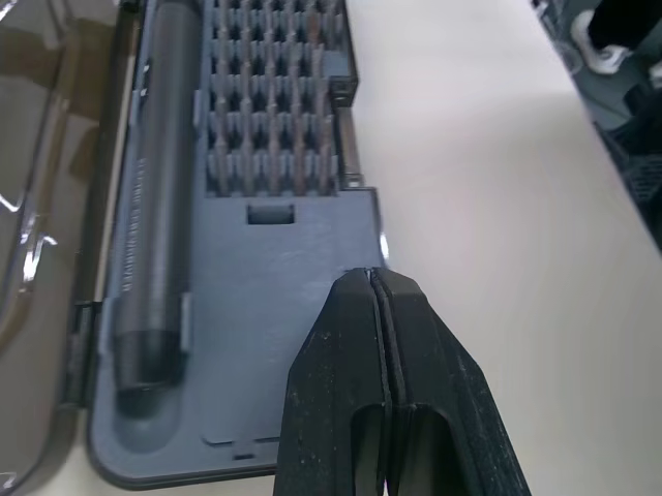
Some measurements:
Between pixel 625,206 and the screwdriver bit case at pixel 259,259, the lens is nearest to the screwdriver bit case at pixel 259,259.
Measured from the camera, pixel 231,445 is 0.093 meters away.
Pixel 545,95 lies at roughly 0.176 meters from the camera.
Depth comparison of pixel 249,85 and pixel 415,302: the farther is pixel 249,85.
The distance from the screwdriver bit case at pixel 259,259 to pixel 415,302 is 0.052 meters.
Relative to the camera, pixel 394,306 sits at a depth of 0.072 meters.
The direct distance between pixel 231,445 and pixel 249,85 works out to 0.105 meters.
